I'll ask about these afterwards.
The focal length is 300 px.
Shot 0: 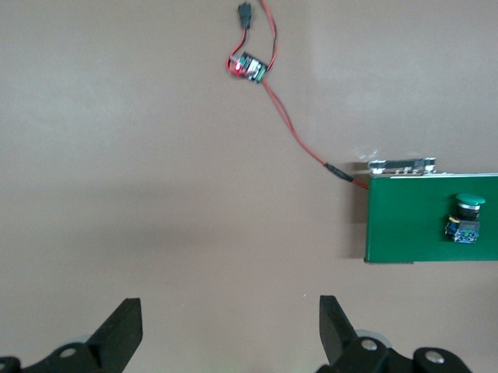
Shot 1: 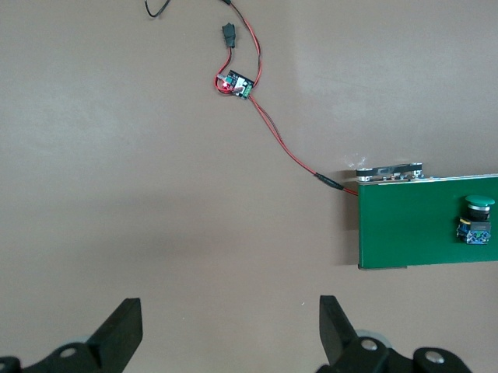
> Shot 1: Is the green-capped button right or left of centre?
right
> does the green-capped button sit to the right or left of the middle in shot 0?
right
